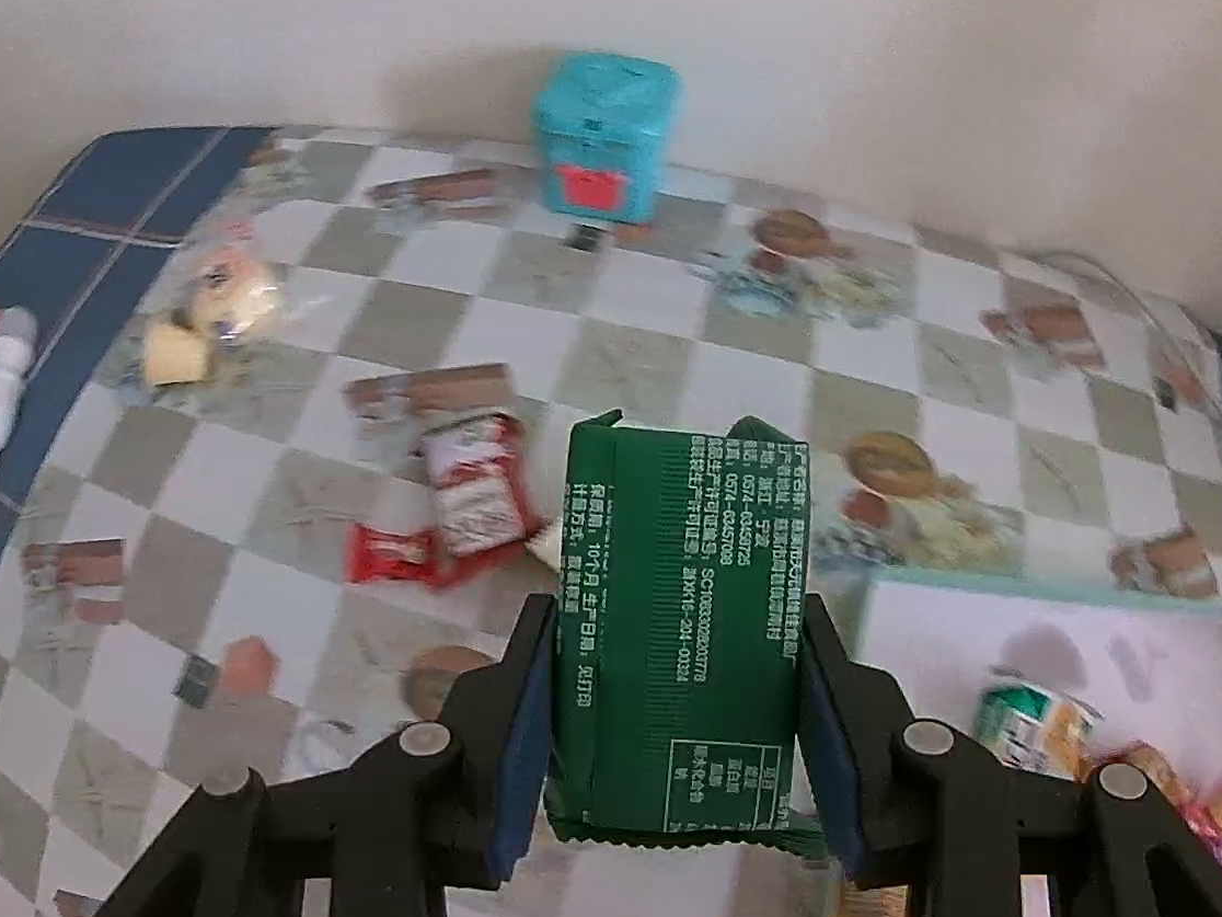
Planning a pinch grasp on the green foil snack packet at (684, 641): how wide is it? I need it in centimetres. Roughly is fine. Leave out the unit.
4
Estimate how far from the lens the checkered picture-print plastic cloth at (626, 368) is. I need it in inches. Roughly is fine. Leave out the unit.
14
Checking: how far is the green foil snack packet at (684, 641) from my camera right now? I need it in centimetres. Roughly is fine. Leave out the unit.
10
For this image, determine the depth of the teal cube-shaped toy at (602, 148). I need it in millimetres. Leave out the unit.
358
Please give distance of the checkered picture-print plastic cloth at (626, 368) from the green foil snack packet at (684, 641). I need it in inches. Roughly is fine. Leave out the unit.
11
